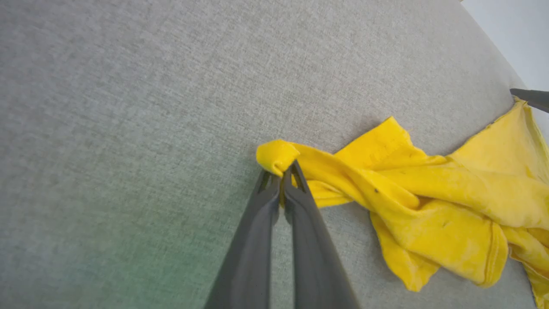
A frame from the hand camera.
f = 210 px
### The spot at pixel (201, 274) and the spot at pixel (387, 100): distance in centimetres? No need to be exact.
16 cm

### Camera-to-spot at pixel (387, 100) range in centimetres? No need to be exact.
15 cm

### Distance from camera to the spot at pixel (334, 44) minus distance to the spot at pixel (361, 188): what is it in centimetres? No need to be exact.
3 cm

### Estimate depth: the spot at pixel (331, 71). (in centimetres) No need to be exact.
14 cm

